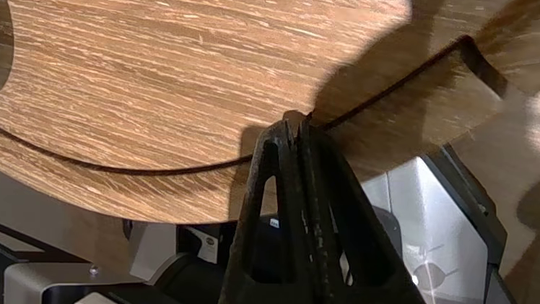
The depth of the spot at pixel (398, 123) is 11.4 centimetres.
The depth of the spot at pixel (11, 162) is 20.6 centimetres.
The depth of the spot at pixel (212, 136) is 14.8 centimetres.
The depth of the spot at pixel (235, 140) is 14.4 centimetres.
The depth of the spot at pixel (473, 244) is 49.7 centimetres.
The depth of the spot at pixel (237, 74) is 13.7 centimetres.
